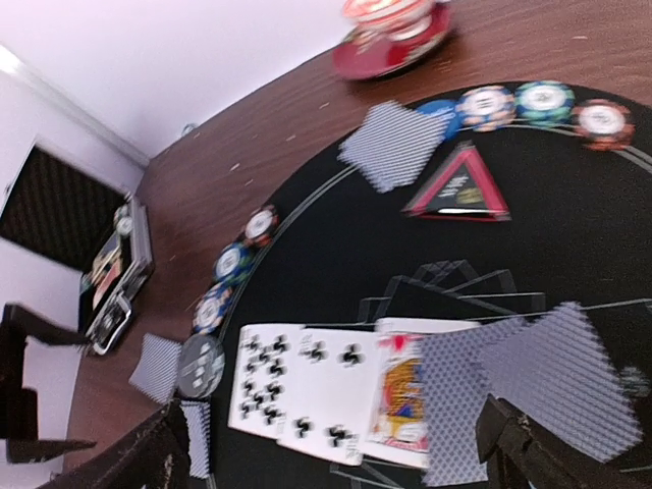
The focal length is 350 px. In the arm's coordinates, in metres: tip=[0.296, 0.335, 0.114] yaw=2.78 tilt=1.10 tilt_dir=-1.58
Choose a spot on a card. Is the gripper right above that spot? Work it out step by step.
Card: at (263, 396)
Where the gripper would land: (438, 426)
Gap right in the picture ~ -0.127 m
Gap up in the picture ~ 0.028 m
Picture right, in the arm's axes = (cos(yaw), sin(yaw)) = (cos(2.78), sin(2.78)) = (-0.935, 0.354)
Picture up, in the arm's axes = (-sin(yaw), cos(yaw)) = (-0.354, -0.935)
Move = gap right * picture right + gap up * picture up = -0.127 * (-0.935, 0.354) + 0.028 * (-0.354, -0.935) = (0.109, -0.071) m
Target = tip + move = (0.296, 0.335) + (0.109, -0.071) = (0.405, 0.264) m
Distance to move = sqrt(0.109**2 + (-0.071)**2) = 0.130 m
Lined up (within 0.02 m)? 0.130 >= 0.02, so no
